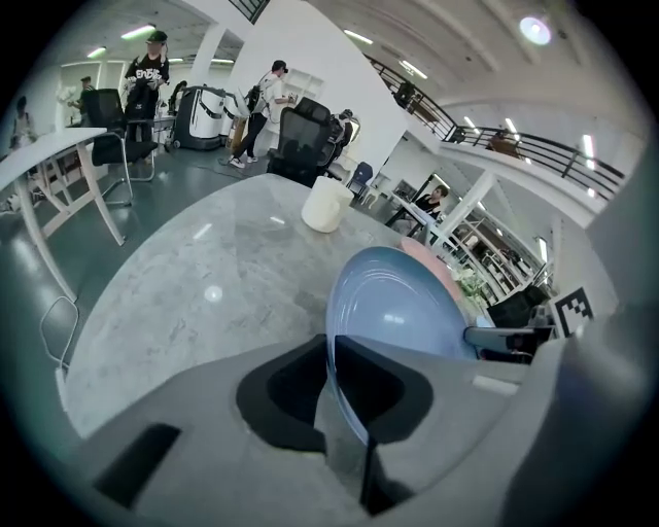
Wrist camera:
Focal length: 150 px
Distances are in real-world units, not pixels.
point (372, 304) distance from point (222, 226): 23.8 cm
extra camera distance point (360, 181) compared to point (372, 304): 302.6 cm
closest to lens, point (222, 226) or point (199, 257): point (199, 257)
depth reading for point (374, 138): 274.5 cm
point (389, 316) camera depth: 15.4 cm
